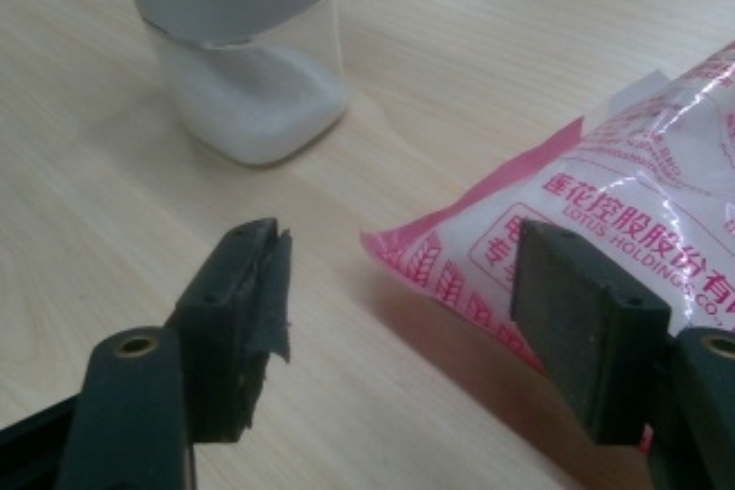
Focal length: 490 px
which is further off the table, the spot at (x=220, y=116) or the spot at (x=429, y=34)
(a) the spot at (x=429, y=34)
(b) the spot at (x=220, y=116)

(b)

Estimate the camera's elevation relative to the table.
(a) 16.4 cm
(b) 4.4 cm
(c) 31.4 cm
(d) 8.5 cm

(a)

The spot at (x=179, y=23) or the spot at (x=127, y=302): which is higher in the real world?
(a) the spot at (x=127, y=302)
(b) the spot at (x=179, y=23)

(b)

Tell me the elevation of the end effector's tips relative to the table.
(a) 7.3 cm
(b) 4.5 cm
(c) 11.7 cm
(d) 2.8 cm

(a)

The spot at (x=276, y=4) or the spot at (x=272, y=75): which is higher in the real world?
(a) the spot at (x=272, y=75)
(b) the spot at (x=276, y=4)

(b)

